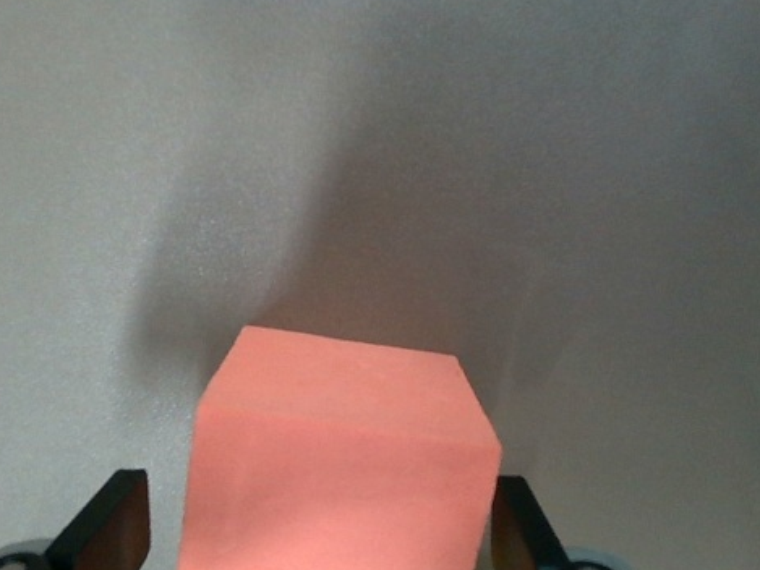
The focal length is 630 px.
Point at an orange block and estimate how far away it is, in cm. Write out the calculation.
Position in the image: (345, 460)
Endpoints: (188, 487), (484, 528)
Apparent span = sqrt((484 - 188)^2 + (528 - 487)^2) = 299 px
Real span: about 6.1 cm
Depth = focal length * real span / apparent span = 630 * 6.1 / 299 = 12.9 cm
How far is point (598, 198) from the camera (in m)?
0.18
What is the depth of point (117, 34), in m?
0.17
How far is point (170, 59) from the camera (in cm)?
16.6
